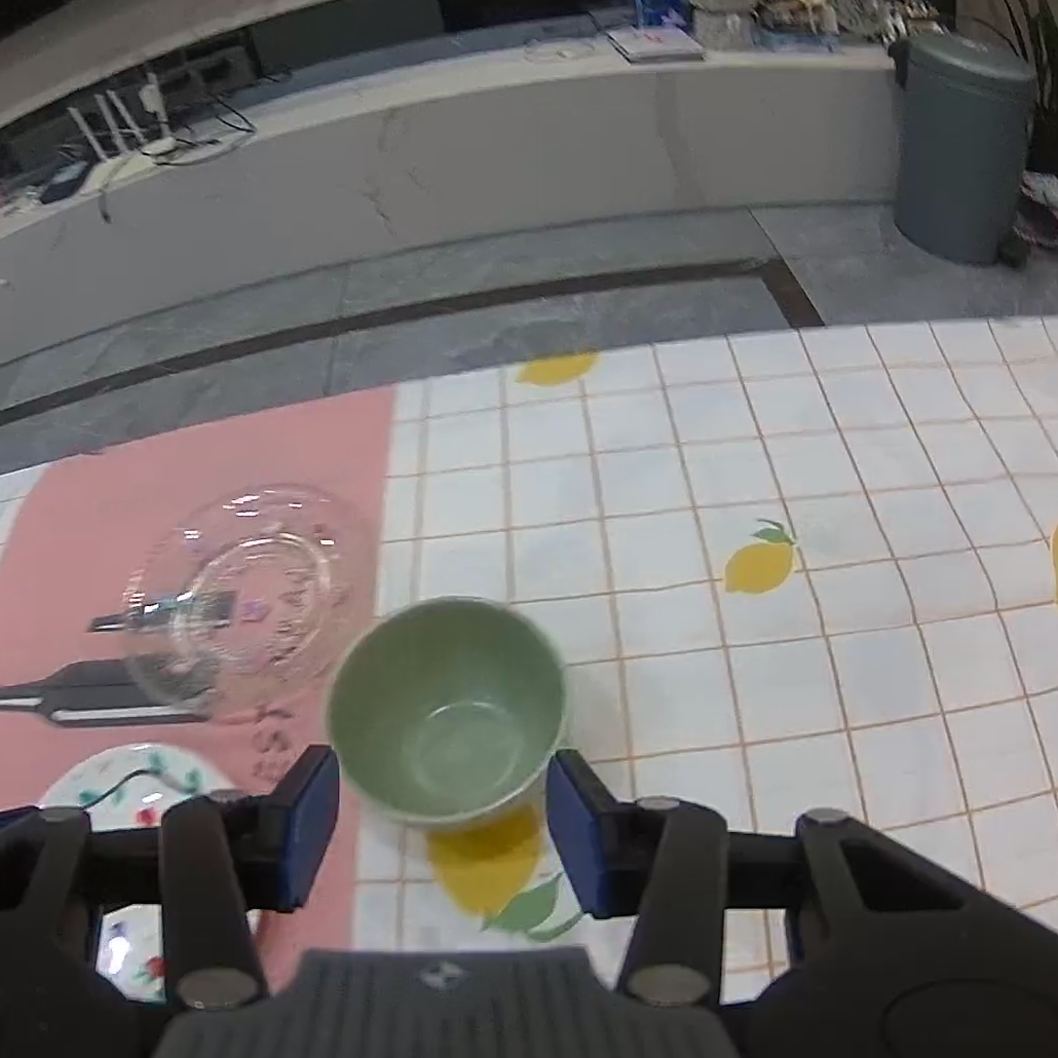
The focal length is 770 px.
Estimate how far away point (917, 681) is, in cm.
30.9
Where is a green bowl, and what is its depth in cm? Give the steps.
Position in the image: (448, 700)
Edges: (386, 810), (507, 609)
Span in pixels = √((507 − 386)² + (810 − 609)²) = 235 px
True span ≈ 9.7 cm
Distance = focal length × true span / span in pixels = 770 × 9.7 / 235 = 31.8 cm
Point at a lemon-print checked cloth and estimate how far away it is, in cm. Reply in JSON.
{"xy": [921, 579], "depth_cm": 33.8}
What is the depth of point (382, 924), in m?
0.302
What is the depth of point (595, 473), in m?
0.424
